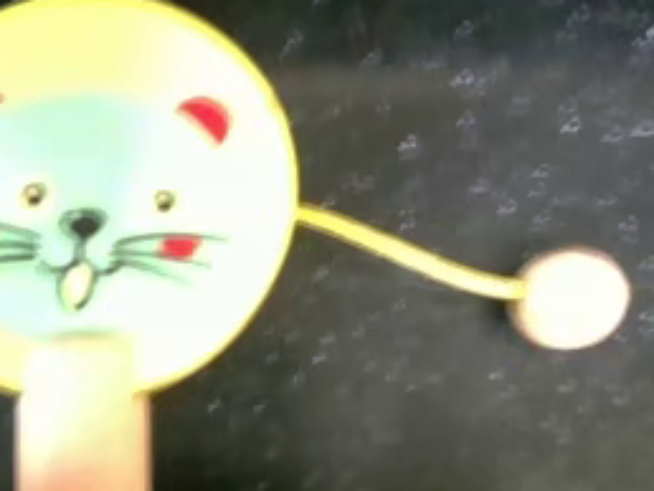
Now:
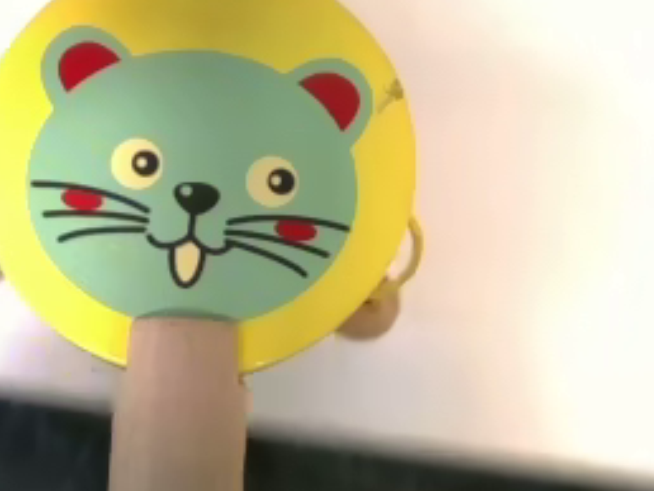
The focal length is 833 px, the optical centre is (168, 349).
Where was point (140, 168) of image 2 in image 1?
moved
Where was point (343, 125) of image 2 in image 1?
moved
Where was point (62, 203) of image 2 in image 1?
moved
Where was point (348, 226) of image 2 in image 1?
moved
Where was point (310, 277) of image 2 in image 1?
moved
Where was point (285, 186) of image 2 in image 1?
moved
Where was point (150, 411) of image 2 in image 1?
moved
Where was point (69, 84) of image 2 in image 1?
moved
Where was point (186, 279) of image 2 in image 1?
moved
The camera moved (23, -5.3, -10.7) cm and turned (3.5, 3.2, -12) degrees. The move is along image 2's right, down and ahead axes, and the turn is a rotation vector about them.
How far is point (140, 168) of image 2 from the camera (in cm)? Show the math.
Match in image 1: it moved, so can't triangulate
Depth by eye ≈ 9.2 cm
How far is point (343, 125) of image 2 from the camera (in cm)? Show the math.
Match in image 1: it moved, so can't triangulate
Depth by eye ≈ 9.3 cm
